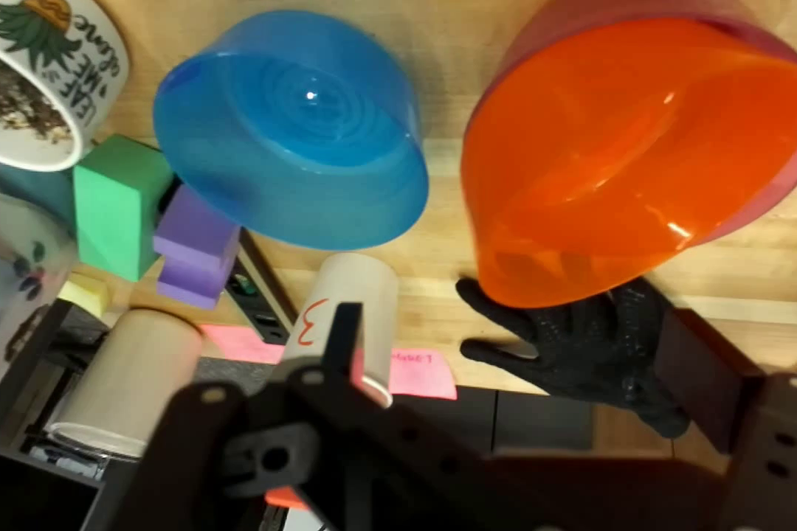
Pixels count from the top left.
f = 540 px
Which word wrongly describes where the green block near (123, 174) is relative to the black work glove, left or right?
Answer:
right
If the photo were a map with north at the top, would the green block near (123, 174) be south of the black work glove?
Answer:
no
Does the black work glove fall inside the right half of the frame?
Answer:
yes
